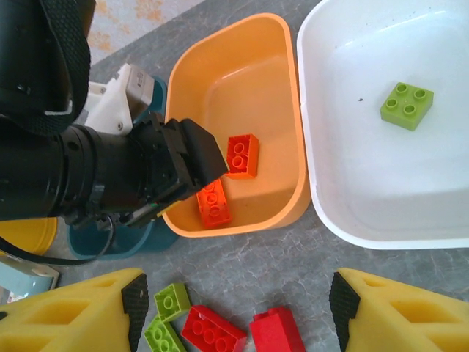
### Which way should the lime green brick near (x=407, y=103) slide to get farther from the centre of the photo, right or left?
right

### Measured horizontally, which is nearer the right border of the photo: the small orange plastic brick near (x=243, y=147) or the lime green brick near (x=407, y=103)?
the lime green brick

